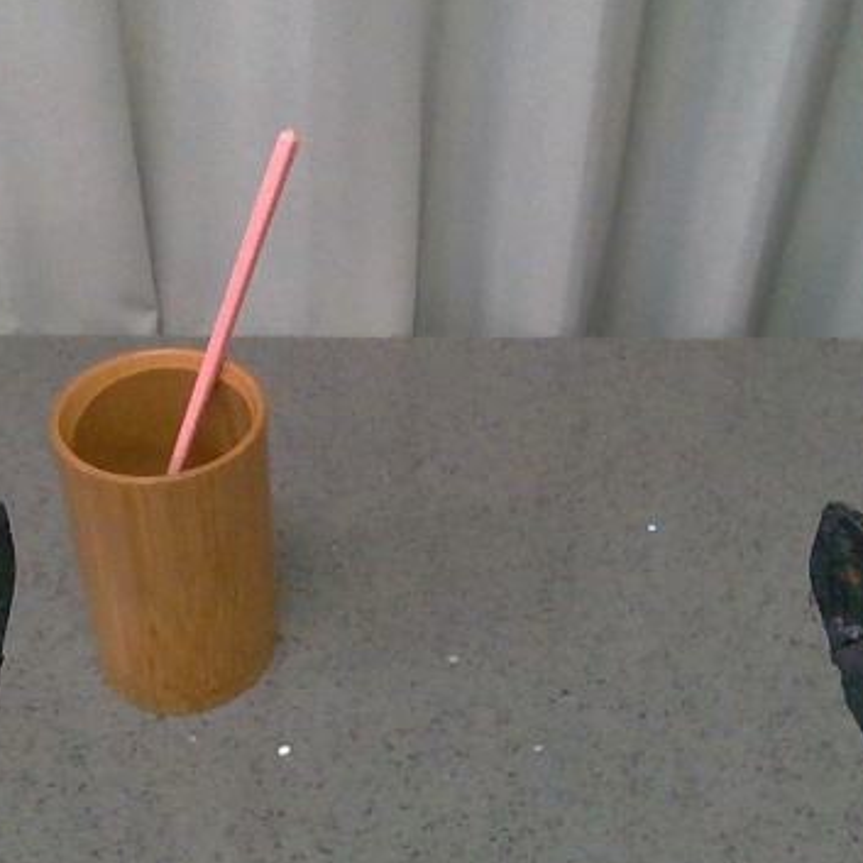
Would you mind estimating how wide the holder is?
7.5 centimetres
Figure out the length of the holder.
14.8 centimetres
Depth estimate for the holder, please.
34.6 centimetres
